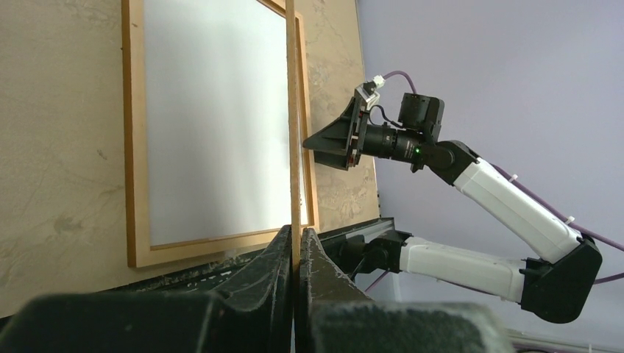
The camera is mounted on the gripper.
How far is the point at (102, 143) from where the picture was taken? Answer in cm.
33.3
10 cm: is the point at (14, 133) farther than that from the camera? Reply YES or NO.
YES.
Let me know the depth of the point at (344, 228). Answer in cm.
71.8
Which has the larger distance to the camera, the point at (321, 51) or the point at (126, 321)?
point at (321, 51)
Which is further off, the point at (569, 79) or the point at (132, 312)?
point at (569, 79)
